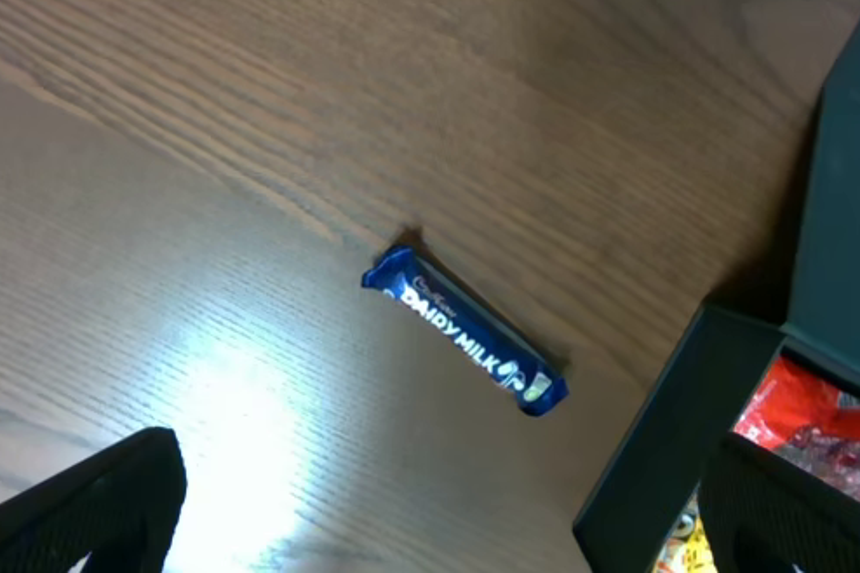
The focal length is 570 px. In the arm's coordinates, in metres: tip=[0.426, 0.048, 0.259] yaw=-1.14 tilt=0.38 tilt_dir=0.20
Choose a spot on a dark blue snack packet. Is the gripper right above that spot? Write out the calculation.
Dark blue snack packet: pixel (404, 276)
Where the gripper would land: (399, 282)
Gap right in the picture ≈ 0.003 m
Gap up in the picture ≈ 0.004 m
Picture right, in the arm's axes = (cos(yaw), sin(yaw)) = (cos(-1.14), sin(-1.14)) = (0.418, -0.909)
Picture up, in the arm's axes = (-sin(yaw), cos(yaw)) = (0.909, 0.418)
Move = gap right × picture right + gap up × picture up = 0.003 × (0.418, -0.909) + 0.004 × (0.909, 0.418) = (0.005, -0.001) m
Goal = tip + move = (0.426, 0.048) + (0.005, -0.001) = (0.431, 0.047) m
Length of the move = √(0.005² + (-0.001)²) = 0.005 m
Lined up (within 0.02 m)? 0.005 < 0.02, so yes
